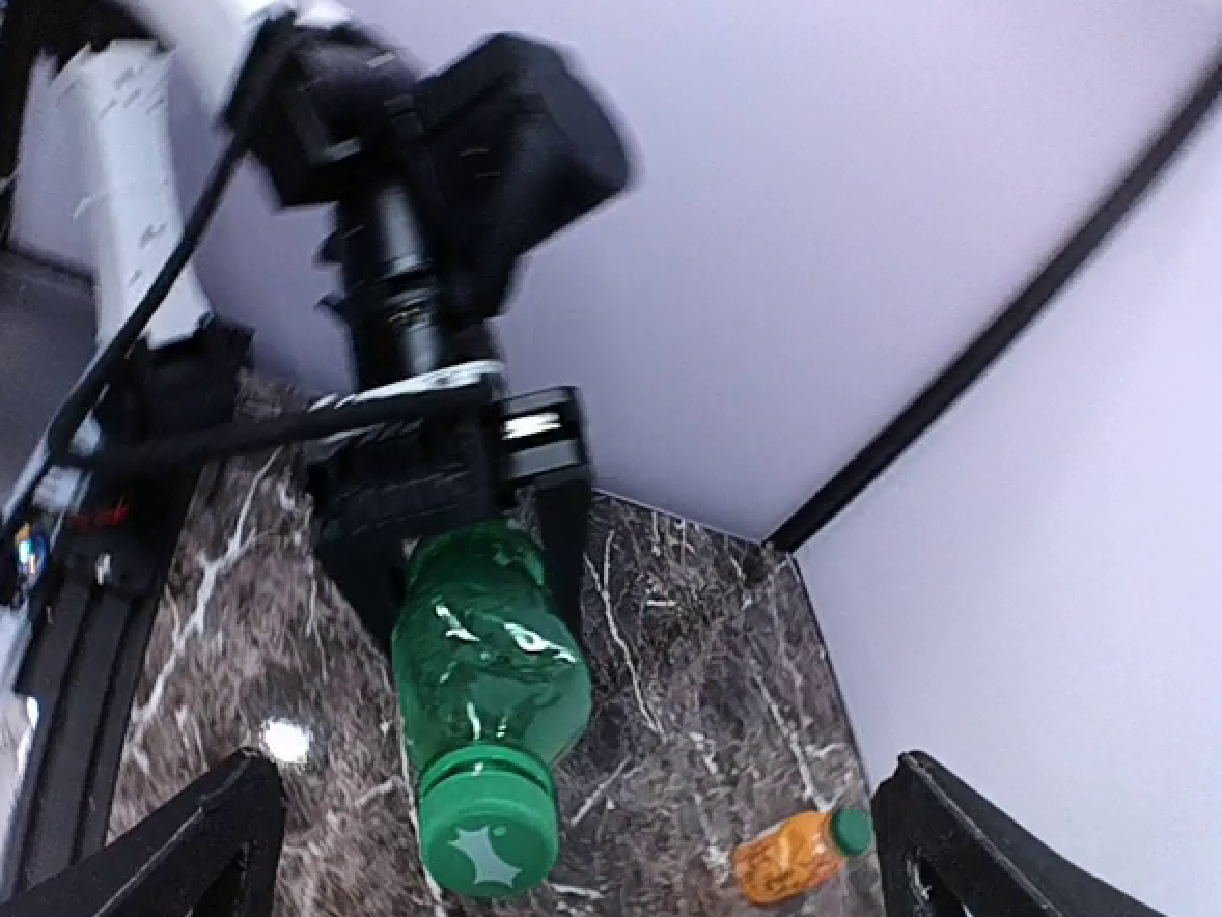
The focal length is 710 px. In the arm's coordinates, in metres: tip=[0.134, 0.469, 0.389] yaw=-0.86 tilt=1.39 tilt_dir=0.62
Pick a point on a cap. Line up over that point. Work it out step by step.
Cap: pixel (486, 801)
Going straight down, the gripper lands at: (455, 894)
Gap right in the image ≈ -0.001 m
Gap up in the image ≈ 0.016 m
Image right, in the arm's axes = (cos(yaw), sin(yaw)) = (cos(-0.86), sin(-0.86)) = (0.652, -0.758)
Image up, in the arm's axes = (-sin(yaw), cos(yaw)) = (0.758, 0.652)
Move = gap right × image right + gap up × image up = -0.001 × (0.652, -0.758) + 0.016 × (0.758, 0.652) = (0.011, 0.011) m
Target = tip + move = (0.134, 0.469) + (0.011, 0.011) = (0.145, 0.480) m
Length of the move = √(0.011² + 0.011²) = 0.016 m
Lined up already (within 0.02 m)? 0.016 < 0.02, so yes
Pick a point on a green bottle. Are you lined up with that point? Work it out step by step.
Green bottle: pixel (486, 658)
Going straight down, the gripper lands at: (455, 894)
Gap right in the image ≈ 0.001 m
Gap up in the image ≈ 0.062 m
Image right, in the arm's axes = (cos(yaw), sin(yaw)) = (cos(-0.86), sin(-0.86)) = (0.652, -0.758)
Image up, in the arm's axes = (-sin(yaw), cos(yaw)) = (0.758, 0.652)
Move = gap right × image right + gap up × image up = 0.001 × (0.652, -0.758) + 0.062 × (0.758, 0.652) = (0.048, 0.040) m
Target = tip + move = (0.134, 0.469) + (0.048, 0.040) = (0.182, 0.509) m
Length of the move = √(0.048² + 0.040²) = 0.062 m
Lined up (within 0.02 m)? 0.062 ≥ 0.02, so no
